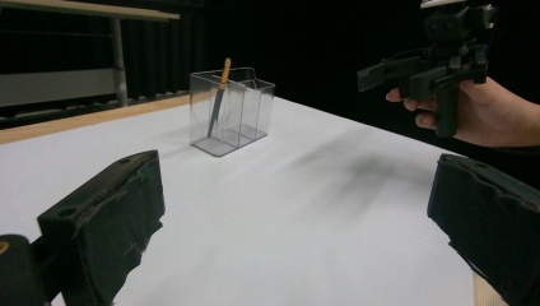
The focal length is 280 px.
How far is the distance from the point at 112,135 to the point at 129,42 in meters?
2.058

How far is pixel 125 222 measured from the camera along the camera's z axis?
72 millimetres

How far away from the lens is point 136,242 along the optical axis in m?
0.077

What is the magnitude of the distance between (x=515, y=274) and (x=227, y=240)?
21.4 cm

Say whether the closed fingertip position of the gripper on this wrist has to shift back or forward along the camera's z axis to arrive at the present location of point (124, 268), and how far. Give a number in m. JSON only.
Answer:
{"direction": "back", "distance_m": 0.042}

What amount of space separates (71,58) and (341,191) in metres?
2.068

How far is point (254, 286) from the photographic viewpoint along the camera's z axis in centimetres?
21.0

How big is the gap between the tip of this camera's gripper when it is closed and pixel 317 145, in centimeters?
35.8

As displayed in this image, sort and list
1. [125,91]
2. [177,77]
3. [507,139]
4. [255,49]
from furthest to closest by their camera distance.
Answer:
[177,77], [125,91], [255,49], [507,139]

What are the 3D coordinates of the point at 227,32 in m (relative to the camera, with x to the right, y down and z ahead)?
(-0.216, -0.609, 1.390)

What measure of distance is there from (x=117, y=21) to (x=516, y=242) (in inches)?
73.96

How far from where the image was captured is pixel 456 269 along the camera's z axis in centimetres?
25.3

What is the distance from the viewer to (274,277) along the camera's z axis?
219 millimetres

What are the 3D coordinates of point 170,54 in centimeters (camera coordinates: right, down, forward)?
(-87.2, -86.2, 239.7)

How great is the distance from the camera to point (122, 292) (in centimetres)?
19.1

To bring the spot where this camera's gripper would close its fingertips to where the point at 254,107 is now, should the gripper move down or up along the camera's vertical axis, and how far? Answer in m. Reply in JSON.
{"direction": "up", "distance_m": 0.075}

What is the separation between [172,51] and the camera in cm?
240.1

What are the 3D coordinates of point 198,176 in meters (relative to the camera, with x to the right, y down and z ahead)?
(-0.087, 0.028, 0.334)

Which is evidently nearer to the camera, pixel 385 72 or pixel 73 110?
pixel 385 72

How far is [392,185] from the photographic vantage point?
37.9 centimetres

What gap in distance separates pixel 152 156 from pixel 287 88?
1.035m

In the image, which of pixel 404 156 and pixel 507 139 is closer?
pixel 507 139

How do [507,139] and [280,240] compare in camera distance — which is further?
[507,139]

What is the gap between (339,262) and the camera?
243mm

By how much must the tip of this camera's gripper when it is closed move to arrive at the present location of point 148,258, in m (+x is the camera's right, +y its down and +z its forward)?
(-0.107, 0.076, 0.105)

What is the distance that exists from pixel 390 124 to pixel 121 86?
5.130ft

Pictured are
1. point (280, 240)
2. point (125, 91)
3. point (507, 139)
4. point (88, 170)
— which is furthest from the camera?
point (125, 91)
